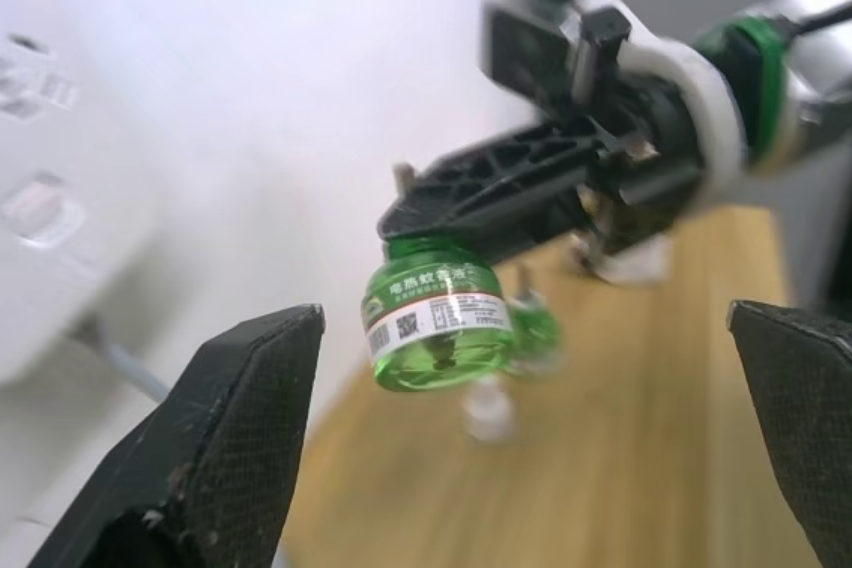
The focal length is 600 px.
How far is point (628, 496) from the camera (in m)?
0.31
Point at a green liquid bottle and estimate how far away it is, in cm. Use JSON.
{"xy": [436, 313], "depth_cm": 15.9}
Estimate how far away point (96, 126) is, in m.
0.21
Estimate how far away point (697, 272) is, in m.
0.49
